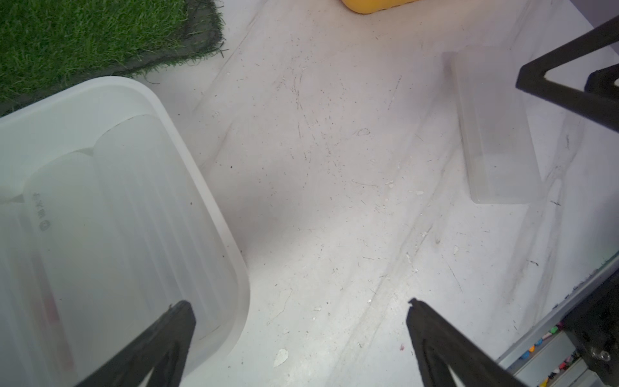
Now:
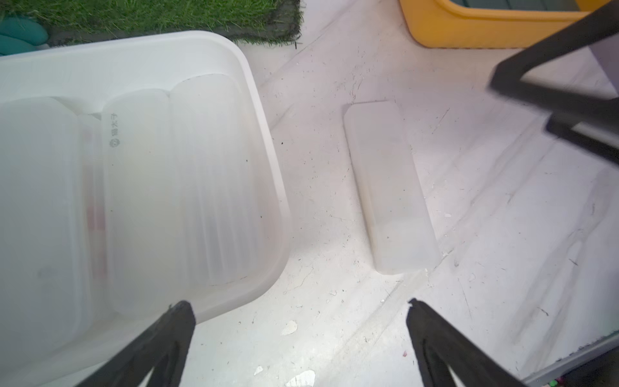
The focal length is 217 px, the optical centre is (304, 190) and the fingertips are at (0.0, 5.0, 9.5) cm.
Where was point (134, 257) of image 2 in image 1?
[98, 338]
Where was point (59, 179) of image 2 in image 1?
out of view
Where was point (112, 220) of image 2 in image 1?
[64, 308]
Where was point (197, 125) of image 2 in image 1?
[131, 178]
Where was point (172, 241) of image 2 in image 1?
[133, 309]
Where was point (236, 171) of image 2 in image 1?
[183, 216]
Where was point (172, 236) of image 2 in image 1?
[133, 305]
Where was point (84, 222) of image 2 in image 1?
[32, 319]
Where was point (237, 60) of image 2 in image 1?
[147, 100]
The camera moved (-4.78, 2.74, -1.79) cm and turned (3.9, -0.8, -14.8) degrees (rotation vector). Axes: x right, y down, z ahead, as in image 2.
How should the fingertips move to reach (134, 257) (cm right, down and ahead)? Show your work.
Match in image 1: (98, 338)
Lens distortion: small
Corrected for the turn = (98, 338) rotated by (-3.9, 0.8, 14.8) degrees = (62, 298)
Shift in x = 62 − 134 = -72 px
Pixels from centre = 62 − 304 = -242 px
Depth = (focal length × move right − pixels from centre × move ahead) ÷ shift = (217 × (-4.78) − (-242) × (-1.79)) ÷ (-72) = (-1037.26 − 433.18) ÷ (-72) = -1470.44 ÷ (-72) = 20.4 cm
Right of the camera ≈ -16.0 cm
Down from the camera ≈ 5.9 cm
From the fingertips = (right, down, depth) − fingertips = (-16.0, 5.9, 20.4) − (0.0, 5.0, 9.5) = (-16.0, 0.9, 10.9) cm
Is that point where the fingertips would close? no
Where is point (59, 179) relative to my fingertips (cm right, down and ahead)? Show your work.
Match in image 1: out of view, so can't triangulate
Estimated depth ≈ 20.1 cm
Right of the camera = (x − centre x) × depth ÷ focal length = (59 − 304) × 20.1 ÷ 217 = -22.7 cm
Down from the camera = (y − centre y) × depth ÷ focal length = (179 − 190) × 20.1 ÷ 217 = -1.0 cm
From the fingertips = (right, down, depth) − fingertips = (-22.7, -1.0, 20.1) − (0.0, 5.0, 9.5) = (-22.7, -6.0, 10.6) cm
Is that point where the fingertips would close? no
